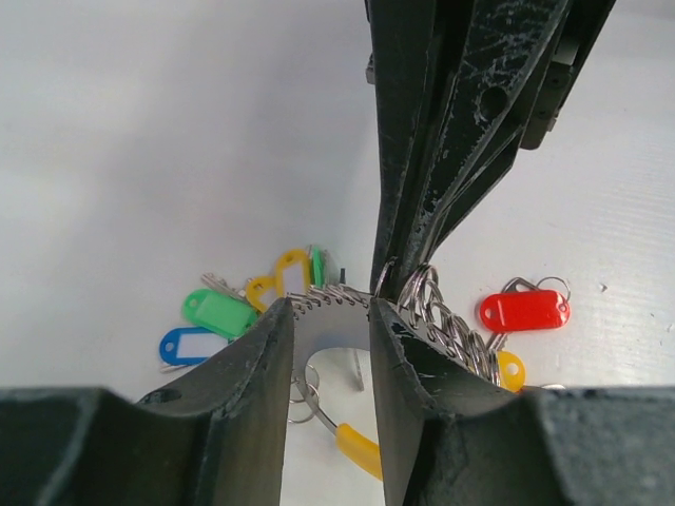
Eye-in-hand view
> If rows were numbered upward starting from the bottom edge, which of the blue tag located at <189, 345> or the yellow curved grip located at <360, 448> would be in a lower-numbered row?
the yellow curved grip
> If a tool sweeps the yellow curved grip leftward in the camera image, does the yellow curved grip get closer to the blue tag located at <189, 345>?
yes
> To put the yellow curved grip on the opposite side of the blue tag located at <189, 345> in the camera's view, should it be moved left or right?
left
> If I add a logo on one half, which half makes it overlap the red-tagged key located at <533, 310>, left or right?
right
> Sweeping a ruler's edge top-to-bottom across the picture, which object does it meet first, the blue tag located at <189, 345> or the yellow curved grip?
the blue tag
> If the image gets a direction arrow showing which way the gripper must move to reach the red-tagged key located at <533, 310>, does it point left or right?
right
